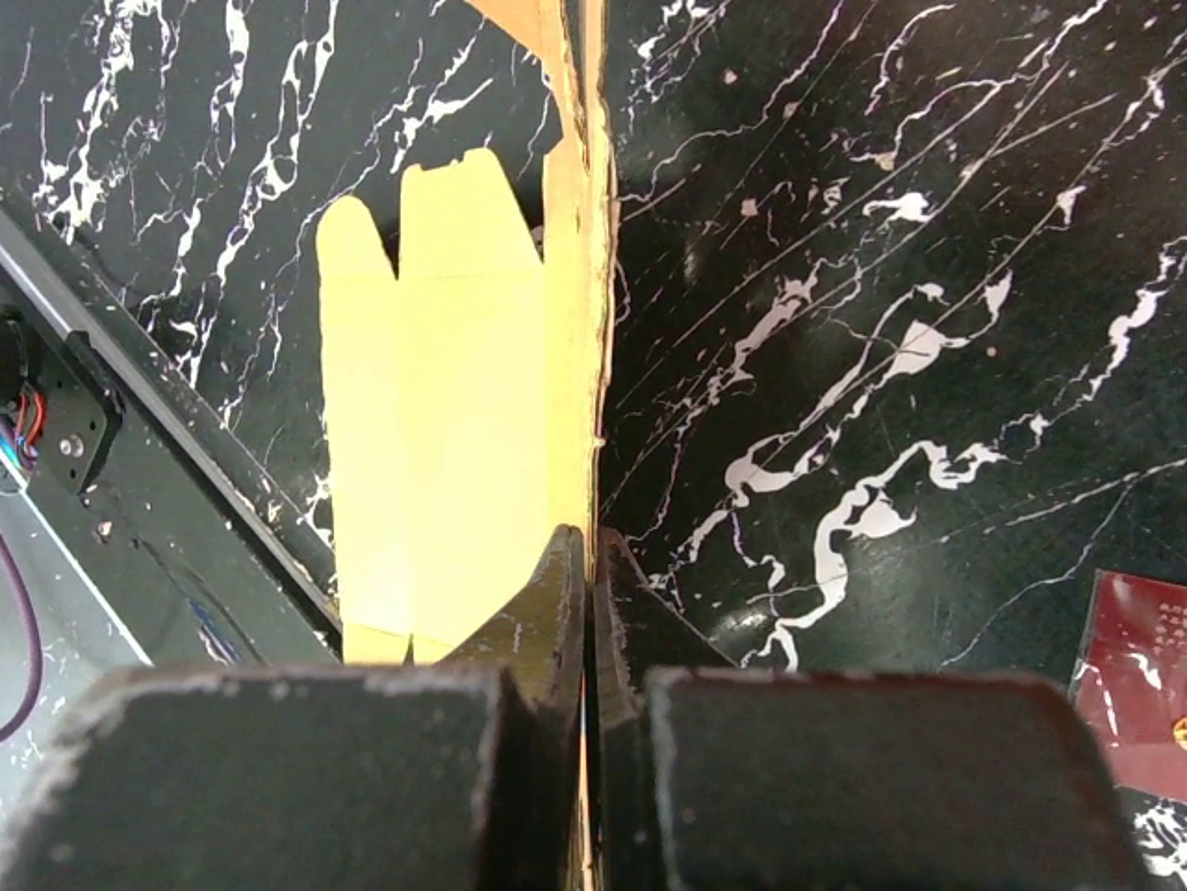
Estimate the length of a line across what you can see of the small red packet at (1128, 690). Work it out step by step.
Physical size ≈ 7.1 cm
Opposite edges: (1128, 574), (1128, 787)
Apparent size = 787 - 574 = 213 px
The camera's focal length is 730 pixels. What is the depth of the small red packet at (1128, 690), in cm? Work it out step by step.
Distance = focal length × physical size / apparent size = 730 × 7.1 / 213 = 24.3 cm
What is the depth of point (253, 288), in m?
0.383
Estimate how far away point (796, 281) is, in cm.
26.6
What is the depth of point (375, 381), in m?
0.346
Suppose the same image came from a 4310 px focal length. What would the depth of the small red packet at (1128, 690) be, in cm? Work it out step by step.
Distance = focal length × physical size / apparent size = 4310 × 7.1 / 213 = 143.7 cm
